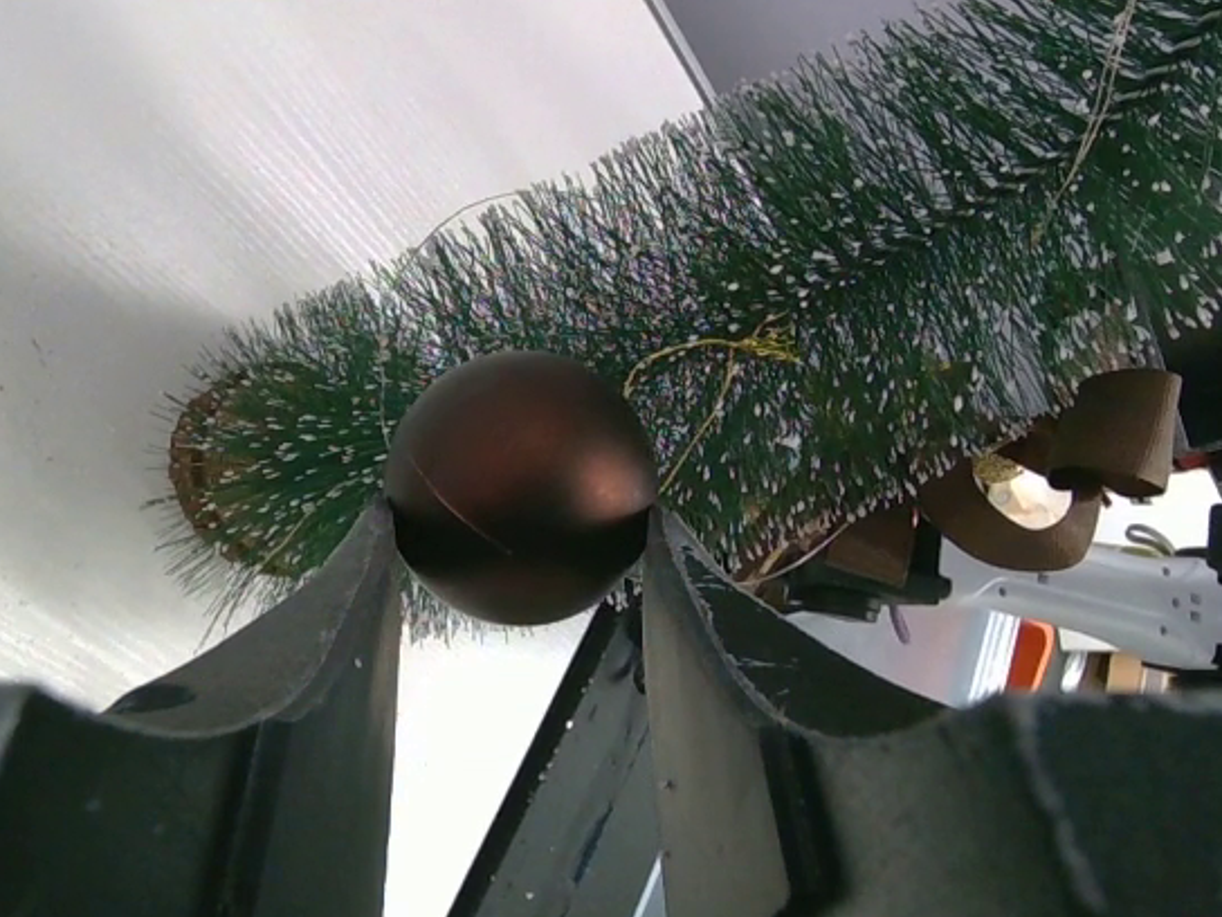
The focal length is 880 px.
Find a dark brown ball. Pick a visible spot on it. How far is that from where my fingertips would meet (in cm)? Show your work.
Where the fingertips would meet: at (531, 527), depth ~ 14.9 cm
Dark brown ball: at (522, 484), depth ~ 13.9 cm
Forward = object depth - fingertip depth = 13.9 - 14.9 = -1.0 cm
Right of the fingertips ~ -0.1 cm
Down from the fingertips ~ -0.8 cm
Distance = sqrt(forward**2 + right**2 + down**2) = sqrt((-1.0)**2 + (-0.1)**2 + (-0.8)**2) = 1.3 cm
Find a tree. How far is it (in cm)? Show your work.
Position in the image: (872, 264)
Edges: (666, 126), (862, 513)
Size in pixels = sqrt((862 - 666)**2 + (513 - 126)**2) = 434 px
True size ~ 10.0 cm
Depth = focal length * true size / size in pixels = 880 * 10.0 / 434 = 20.3 cm
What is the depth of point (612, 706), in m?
0.092
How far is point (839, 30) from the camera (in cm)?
60.3
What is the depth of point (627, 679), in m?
0.079
